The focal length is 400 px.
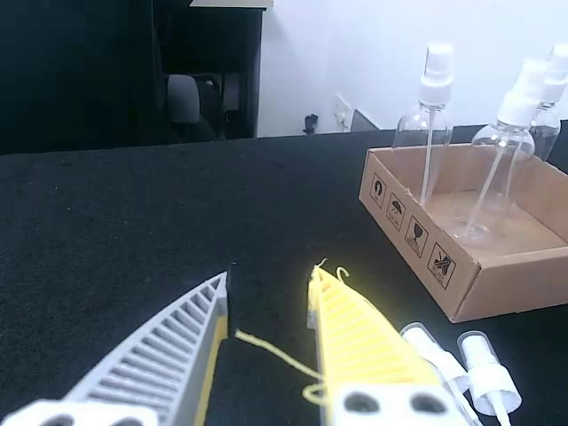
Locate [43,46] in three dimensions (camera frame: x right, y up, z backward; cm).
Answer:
(-33.1, 23.1, -58.2)

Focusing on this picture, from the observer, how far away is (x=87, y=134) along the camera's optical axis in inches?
26.55

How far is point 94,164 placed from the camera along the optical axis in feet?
1.243

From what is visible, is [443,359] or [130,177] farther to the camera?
[130,177]

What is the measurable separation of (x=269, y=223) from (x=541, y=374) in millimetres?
203

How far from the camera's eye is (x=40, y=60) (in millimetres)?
594

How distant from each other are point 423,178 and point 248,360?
205 millimetres

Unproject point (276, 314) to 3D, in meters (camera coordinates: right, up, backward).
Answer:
(0.002, -0.068, -0.257)

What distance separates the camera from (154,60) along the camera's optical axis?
642mm

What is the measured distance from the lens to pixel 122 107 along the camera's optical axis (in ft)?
2.192

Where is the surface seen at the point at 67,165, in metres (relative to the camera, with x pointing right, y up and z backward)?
(-0.190, 0.039, -0.375)

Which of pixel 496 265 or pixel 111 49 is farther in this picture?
pixel 111 49

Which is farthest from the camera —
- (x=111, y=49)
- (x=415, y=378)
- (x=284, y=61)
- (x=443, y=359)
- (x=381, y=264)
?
(x=284, y=61)

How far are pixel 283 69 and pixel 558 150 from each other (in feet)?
3.811

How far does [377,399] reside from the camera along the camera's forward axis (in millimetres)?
78

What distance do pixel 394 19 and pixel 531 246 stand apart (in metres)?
0.901

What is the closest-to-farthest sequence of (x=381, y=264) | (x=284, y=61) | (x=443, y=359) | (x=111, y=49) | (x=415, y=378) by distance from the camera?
(x=415, y=378) < (x=443, y=359) < (x=381, y=264) < (x=111, y=49) < (x=284, y=61)

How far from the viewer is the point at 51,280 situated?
26.9cm

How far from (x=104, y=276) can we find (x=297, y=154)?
0.222 m

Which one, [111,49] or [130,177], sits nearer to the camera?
[130,177]

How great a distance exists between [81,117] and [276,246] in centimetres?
50.3

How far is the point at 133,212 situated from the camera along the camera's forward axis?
0.328m

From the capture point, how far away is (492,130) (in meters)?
0.275
